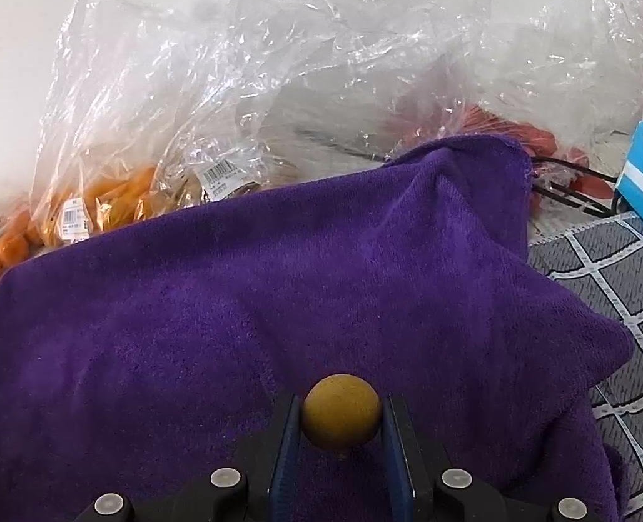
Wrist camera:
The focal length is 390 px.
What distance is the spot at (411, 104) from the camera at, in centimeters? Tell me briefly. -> The z-distance from the camera to the spot at (411, 104) is 22.2 centimeters.
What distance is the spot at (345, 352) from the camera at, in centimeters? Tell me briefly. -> The z-distance from the camera to the spot at (345, 352) is 16.1 centimeters.
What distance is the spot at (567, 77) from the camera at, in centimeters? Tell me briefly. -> The z-distance from the camera to the spot at (567, 77) is 24.8 centimeters.
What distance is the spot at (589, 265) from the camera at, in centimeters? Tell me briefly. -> The z-distance from the camera to the spot at (589, 265) is 17.0 centimeters.
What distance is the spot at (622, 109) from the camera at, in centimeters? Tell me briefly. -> The z-distance from the camera to the spot at (622, 109) is 26.5 centimeters.
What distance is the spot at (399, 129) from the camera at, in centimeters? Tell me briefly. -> The z-distance from the camera to the spot at (399, 129) is 23.6 centimeters.
